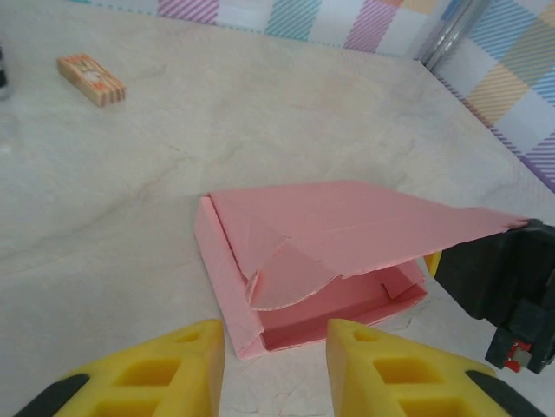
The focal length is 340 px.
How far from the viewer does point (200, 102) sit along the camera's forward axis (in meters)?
0.37

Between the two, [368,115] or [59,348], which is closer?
[59,348]

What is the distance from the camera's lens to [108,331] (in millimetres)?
201

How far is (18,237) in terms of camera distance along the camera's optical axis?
0.709ft

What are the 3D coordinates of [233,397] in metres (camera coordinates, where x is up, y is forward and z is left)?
(-0.112, 0.202, 0.023)

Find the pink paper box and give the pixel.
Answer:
(321, 226)

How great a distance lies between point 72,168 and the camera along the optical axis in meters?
0.26

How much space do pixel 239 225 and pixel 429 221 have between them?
0.345 ft

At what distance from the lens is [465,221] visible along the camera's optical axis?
0.18 metres

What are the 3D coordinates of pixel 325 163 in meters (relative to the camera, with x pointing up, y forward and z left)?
(0.051, 0.380, -0.059)

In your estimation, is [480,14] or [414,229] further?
[480,14]

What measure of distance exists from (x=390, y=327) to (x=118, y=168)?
0.26 m

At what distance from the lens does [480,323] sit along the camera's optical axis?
311mm

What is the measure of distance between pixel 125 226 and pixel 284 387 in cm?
15.6

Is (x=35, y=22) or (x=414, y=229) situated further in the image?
(x=35, y=22)

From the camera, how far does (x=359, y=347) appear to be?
0.07 m

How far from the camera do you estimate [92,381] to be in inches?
2.41

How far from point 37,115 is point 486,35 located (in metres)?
0.80
